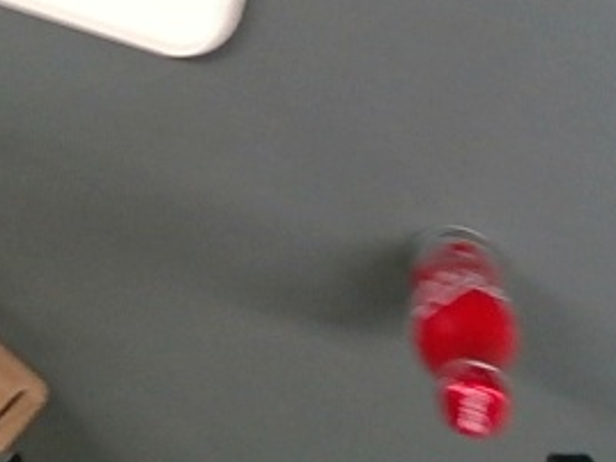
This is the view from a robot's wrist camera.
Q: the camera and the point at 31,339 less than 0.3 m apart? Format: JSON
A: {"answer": false}
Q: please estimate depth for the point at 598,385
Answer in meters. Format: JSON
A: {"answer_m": 0.584}
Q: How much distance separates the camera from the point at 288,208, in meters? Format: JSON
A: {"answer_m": 0.570}
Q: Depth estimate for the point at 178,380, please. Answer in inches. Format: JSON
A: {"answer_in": 24.2}
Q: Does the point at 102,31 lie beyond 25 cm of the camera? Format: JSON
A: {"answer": true}
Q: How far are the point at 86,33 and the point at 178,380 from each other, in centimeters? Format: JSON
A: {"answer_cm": 24.0}
